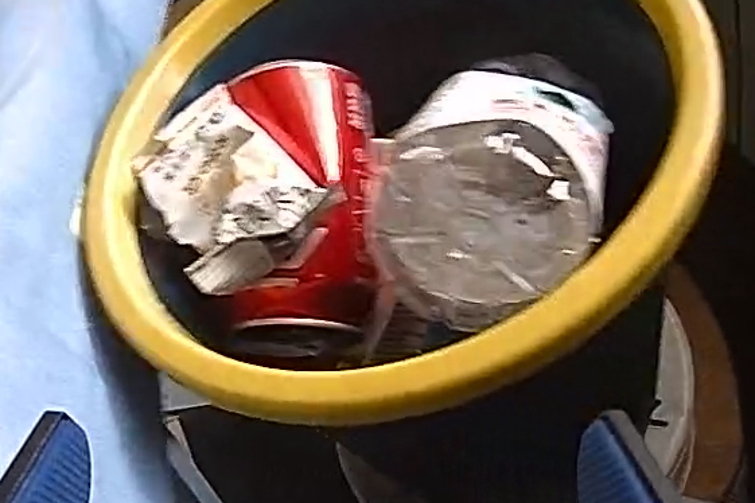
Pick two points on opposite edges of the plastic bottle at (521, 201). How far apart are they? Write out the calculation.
Actual size ≈ 6.4 cm
Opposite edges: (370, 213), (605, 195)
Size in the image = √((605 − 370)² + (213 − 195)²) = 236 px
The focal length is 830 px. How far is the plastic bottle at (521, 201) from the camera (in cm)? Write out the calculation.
Distance from the camera = focal length × actual size ÷ size in the image = 830 × 6.4 ÷ 236 = 22.5 cm
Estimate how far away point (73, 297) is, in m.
0.272
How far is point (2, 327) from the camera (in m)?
0.231
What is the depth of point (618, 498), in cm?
9.7
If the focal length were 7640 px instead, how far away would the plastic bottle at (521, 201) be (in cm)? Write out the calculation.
Distance from the camera = focal length × actual size ÷ size in the image = 7640 × 6.4 ÷ 236 = 207.2 cm
